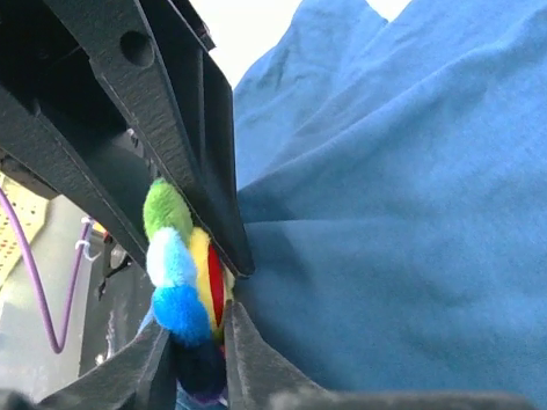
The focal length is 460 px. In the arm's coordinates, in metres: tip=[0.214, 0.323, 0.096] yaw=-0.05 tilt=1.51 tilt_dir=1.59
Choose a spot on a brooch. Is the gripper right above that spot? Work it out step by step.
Brooch: pixel (179, 278)
Going straight down, the gripper lands at: (343, 364)
Offset right in the picture ≈ 0.017 m (as if seen from straight overhead; perspective puts the point's pixel left of the landing spot)
Offset up in the picture ≈ -0.004 m
Picture right, in the arm's axes = (cos(yaw), sin(yaw)) = (cos(-0.05), sin(-0.05)) = (0.999, -0.050)
Picture up, in the arm's axes = (-sin(yaw), cos(yaw)) = (0.050, 0.999)
Move = offset right * picture right + offset up * picture up = 0.017 * (0.999, -0.050) + (-0.004) * (0.050, 0.999) = (0.017, -0.005) m
Target = tip + move = (0.214, 0.323) + (0.017, -0.005) = (0.231, 0.318) m
Length of the move = sqrt(0.017^2 + (-0.005)^2) = 0.018 m
Lined up (within 0.02 m)? 0.018 < 0.02, so yes
